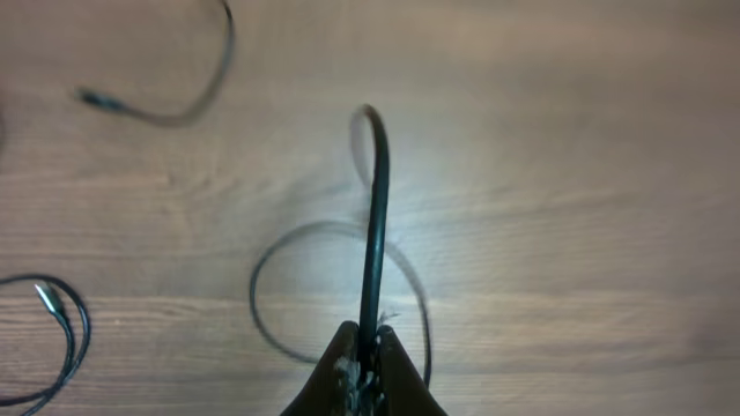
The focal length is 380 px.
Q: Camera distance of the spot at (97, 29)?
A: 15.7 inches.
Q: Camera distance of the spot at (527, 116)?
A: 18.3 inches.
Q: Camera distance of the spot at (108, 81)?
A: 15.4 inches.
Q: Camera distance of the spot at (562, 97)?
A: 18.8 inches.
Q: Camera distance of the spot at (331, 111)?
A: 16.7 inches.
